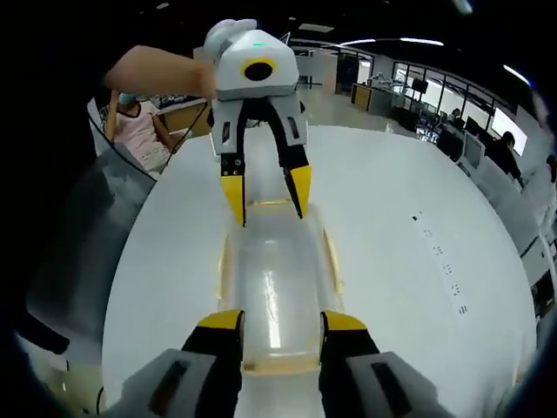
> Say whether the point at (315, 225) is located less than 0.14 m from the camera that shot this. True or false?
False
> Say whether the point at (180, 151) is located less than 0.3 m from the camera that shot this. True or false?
False
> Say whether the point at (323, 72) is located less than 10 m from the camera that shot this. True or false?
True
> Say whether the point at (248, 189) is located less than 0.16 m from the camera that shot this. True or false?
False
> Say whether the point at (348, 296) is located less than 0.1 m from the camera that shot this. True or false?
False
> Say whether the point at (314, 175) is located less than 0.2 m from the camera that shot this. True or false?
False
